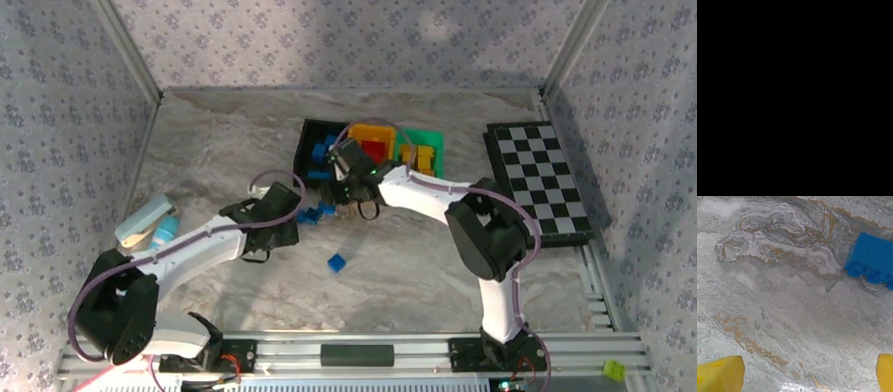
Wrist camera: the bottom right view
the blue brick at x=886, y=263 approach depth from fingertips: 4 cm
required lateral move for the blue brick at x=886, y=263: right
